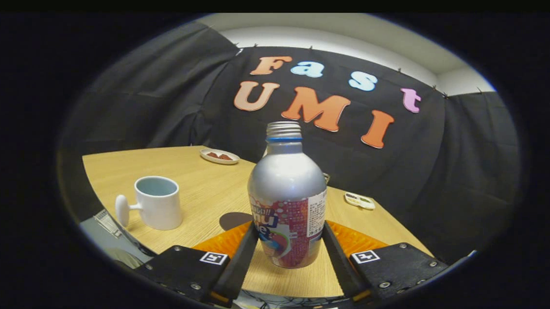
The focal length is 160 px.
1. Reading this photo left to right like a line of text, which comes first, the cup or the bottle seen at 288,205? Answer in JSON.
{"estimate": "the cup"}
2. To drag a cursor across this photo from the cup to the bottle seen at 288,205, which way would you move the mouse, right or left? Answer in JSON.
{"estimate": "right"}
